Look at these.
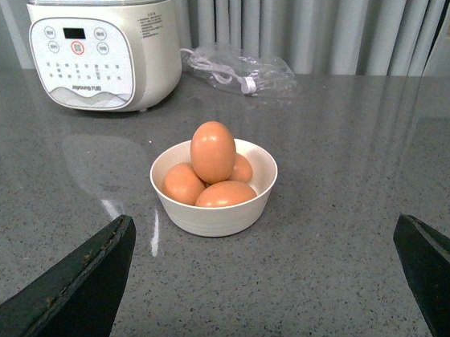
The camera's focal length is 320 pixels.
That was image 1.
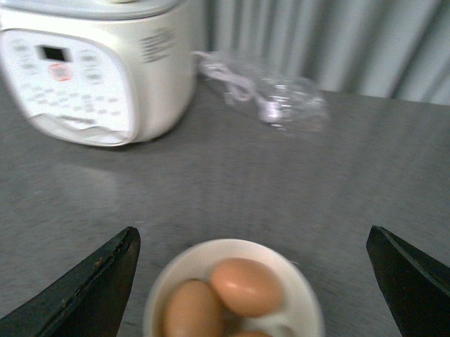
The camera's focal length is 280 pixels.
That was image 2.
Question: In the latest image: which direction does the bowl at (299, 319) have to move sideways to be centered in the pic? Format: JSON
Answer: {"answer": "left"}

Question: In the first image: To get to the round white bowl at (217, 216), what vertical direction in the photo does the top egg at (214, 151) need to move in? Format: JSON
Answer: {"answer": "down"}

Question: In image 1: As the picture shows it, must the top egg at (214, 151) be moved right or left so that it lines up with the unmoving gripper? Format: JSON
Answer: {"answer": "right"}

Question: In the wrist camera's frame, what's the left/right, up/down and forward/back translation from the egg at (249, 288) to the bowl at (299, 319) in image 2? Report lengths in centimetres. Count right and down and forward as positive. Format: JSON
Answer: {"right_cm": 3.6, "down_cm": 2.1, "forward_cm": -0.4}

